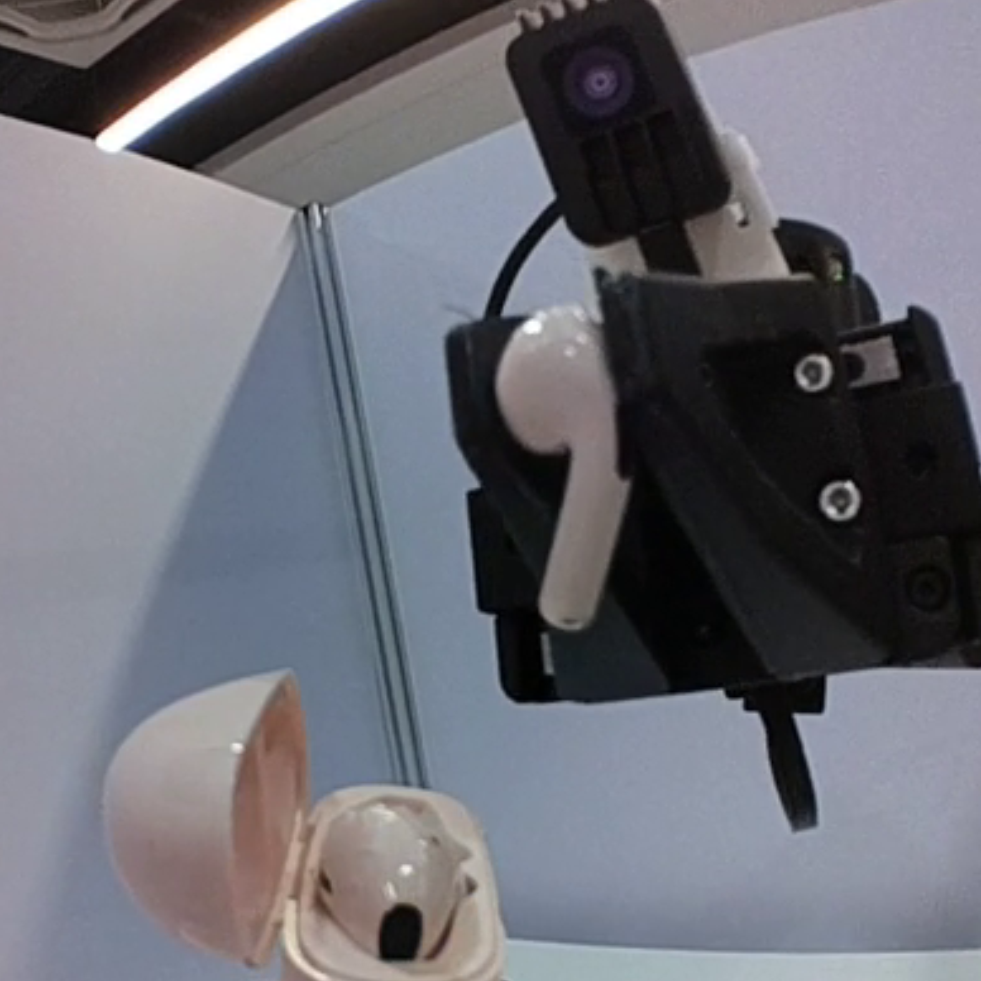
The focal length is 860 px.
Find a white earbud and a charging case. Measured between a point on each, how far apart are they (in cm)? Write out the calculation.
White earbud: pixel (395, 881), depth ≈ 6.9 cm
Charging case: pixel (216, 830), depth ≈ 7.3 cm
Difference across the image ≈ 1.6 cm
Depth difference = 7.3 - 6.9 = 0.4 cm
Distance = √(difference across the image² + depth difference²) = √(1.6² + 0.4²) = 1.6 cm
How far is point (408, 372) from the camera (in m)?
1.019
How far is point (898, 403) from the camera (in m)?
0.132
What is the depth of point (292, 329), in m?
1.014
